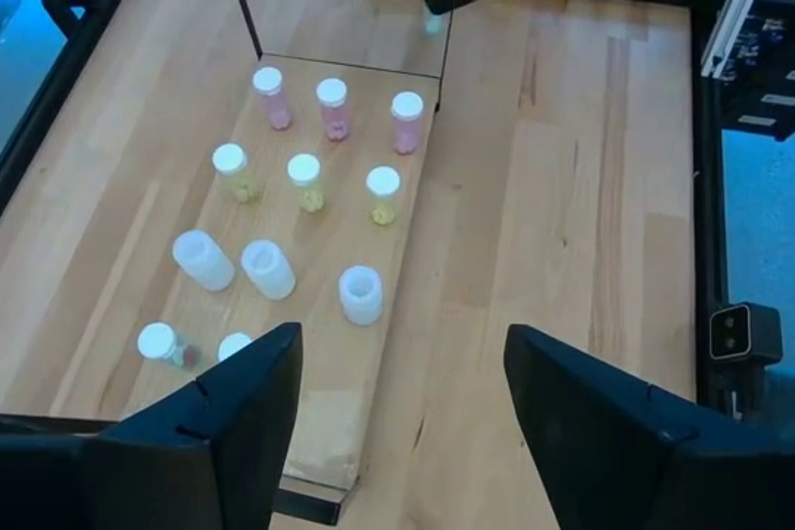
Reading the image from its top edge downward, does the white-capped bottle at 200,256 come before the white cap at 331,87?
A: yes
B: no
B
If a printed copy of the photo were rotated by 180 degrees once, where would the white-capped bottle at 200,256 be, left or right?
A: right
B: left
A
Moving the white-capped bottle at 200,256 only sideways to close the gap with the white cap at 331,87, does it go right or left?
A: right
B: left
A
